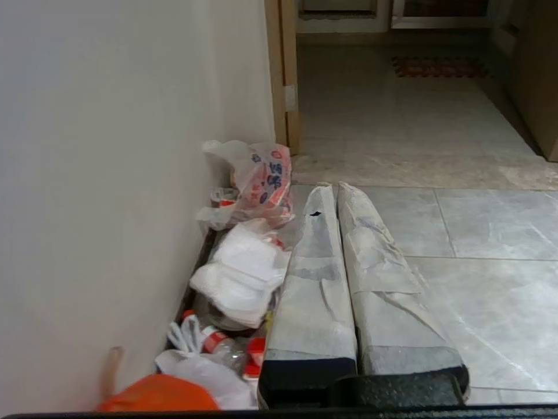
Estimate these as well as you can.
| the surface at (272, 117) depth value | 53 inches |
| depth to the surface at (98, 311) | 25 inches |
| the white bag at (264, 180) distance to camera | 47 inches |
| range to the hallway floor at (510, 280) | 41 inches |
